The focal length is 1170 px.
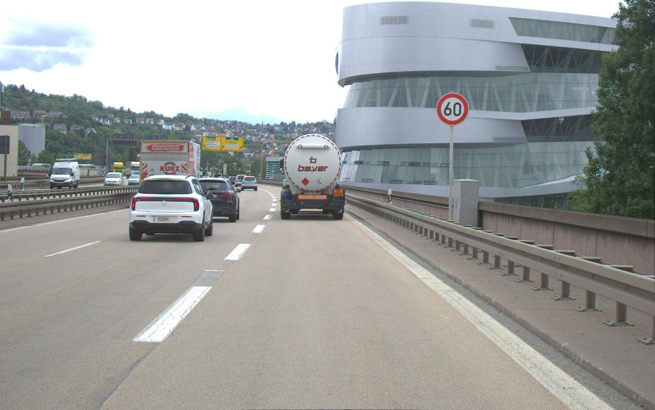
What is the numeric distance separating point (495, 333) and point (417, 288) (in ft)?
17.2

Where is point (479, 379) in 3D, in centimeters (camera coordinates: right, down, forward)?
(123, 141, 935)

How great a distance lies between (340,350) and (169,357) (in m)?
1.59

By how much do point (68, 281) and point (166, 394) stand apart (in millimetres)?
9724

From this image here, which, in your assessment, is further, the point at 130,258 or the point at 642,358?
the point at 130,258

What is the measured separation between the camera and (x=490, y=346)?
11.2 meters

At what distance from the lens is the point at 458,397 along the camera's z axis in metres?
8.55

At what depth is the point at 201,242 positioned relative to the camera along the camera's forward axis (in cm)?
2884

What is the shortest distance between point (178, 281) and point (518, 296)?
546cm

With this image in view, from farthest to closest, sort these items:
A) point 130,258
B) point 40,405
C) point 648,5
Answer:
point 648,5 → point 130,258 → point 40,405

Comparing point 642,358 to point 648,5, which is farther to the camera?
point 648,5

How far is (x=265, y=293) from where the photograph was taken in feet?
53.8

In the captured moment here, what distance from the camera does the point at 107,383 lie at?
8.97m

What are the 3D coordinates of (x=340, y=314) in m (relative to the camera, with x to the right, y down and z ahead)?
(0.18, 1.34, 13.87)

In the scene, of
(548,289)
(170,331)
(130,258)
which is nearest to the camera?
(170,331)

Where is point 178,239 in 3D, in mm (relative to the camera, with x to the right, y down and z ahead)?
(-3797, 989, 30214)

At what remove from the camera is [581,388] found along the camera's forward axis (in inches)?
353

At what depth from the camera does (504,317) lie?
538 inches

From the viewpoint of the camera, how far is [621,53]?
1939 inches

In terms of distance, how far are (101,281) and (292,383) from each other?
9446mm

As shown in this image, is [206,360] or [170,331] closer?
[206,360]

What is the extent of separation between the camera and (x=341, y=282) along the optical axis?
18336mm

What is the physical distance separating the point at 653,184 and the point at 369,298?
3121 centimetres
